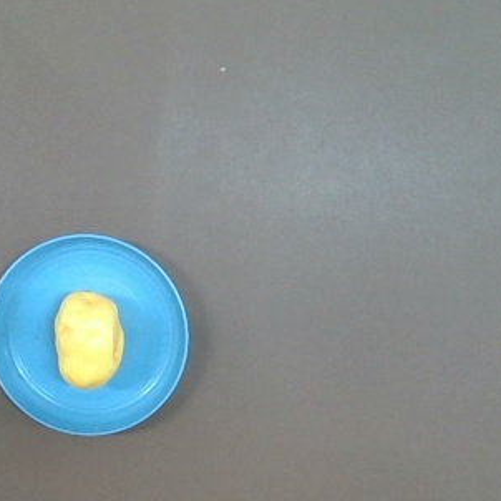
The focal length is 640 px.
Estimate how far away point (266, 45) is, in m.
0.594
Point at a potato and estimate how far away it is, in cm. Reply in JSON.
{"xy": [90, 340], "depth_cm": 59.1}
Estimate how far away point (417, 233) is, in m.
0.619
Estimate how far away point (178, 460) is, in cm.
66.7
